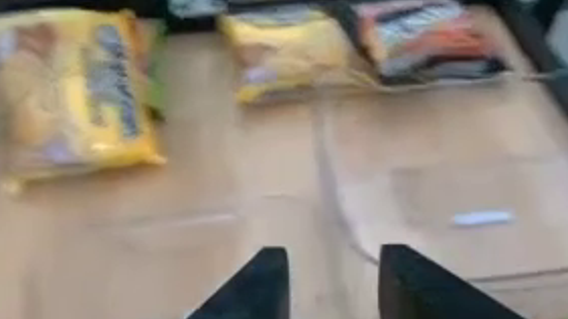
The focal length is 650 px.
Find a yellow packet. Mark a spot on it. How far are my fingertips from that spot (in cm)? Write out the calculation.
Where the fingertips would meet: pixel (330, 271), depth ≈ 10.9 cm
Yellow packet: pixel (65, 51), depth ≈ 52.2 cm
Ahead = object depth − fingertip depth = 52.2 − 10.9 = 41.3 cm
Right of the fingertips ≈ -17.2 cm
Down from the fingertips ≈ -10.6 cm
Straight-line distance = √(ahead² + right² + down²) = √(41.3² + (-17.2)² + (-10.6)²) = 46.0 cm
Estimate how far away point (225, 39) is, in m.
0.642
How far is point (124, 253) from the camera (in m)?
0.477
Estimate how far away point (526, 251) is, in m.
0.480
